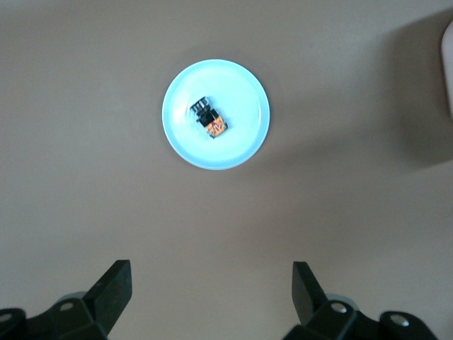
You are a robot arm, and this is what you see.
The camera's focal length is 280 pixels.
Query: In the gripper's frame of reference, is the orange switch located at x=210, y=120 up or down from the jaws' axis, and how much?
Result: Up by 12.3 cm.
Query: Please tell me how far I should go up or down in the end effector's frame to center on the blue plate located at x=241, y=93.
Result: Up by 17.3 cm.
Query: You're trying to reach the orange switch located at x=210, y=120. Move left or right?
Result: Left.
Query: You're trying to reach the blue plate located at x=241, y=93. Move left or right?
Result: Right.
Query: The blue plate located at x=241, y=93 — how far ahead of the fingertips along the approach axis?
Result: 32.8 cm.
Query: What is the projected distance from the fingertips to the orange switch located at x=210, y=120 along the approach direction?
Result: 30.6 cm.
